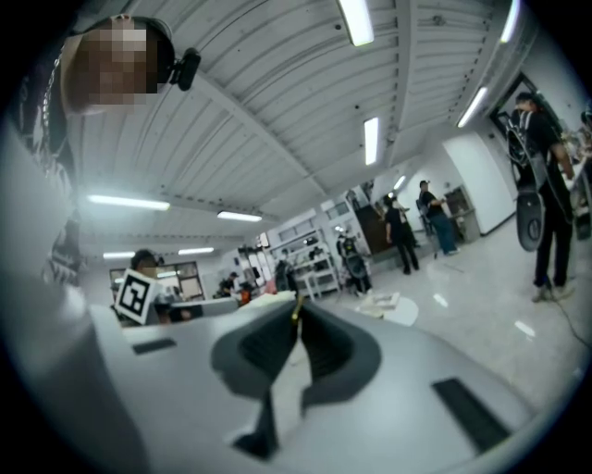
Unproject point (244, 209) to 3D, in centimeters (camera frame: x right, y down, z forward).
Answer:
(-149.4, -64.8, 360.7)

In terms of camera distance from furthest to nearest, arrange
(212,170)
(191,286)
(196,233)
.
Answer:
(191,286)
(196,233)
(212,170)

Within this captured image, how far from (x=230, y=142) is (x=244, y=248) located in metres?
4.408

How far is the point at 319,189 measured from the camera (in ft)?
11.652

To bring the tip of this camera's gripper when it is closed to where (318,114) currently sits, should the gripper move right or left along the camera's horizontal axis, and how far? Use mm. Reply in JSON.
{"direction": "right", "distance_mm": 276}

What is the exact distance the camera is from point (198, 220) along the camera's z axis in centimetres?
313.3

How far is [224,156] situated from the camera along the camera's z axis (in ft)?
5.841

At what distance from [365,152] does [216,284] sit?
665.5 cm

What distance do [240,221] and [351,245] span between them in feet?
11.113

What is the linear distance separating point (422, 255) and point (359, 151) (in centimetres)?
322.0

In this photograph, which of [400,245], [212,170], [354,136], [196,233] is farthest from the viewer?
[196,233]

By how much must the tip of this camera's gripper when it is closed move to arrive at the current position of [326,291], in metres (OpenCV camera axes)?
(0.816, 1.707, 3.905)

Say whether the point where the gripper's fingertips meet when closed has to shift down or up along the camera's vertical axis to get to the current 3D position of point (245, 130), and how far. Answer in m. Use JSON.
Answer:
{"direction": "up", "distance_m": 1.405}

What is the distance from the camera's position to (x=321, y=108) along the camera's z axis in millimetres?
1510

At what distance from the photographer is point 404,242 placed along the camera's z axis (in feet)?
8.988

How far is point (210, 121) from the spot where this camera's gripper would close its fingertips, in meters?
2.014

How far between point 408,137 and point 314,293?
4950 mm

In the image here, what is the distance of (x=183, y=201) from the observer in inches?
84.45

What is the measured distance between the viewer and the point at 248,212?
3.771m

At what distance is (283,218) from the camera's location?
4.967m

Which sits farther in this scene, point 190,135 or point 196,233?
point 196,233

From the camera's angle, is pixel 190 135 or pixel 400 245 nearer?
pixel 190 135

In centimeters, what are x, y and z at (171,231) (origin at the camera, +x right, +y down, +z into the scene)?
(-347.1, -4.2, 298.7)

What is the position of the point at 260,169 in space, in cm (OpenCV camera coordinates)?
(-72.3, -117.6, 238.7)

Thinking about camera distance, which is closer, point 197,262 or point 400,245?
point 400,245

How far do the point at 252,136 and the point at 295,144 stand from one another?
740mm

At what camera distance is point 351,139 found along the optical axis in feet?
7.493
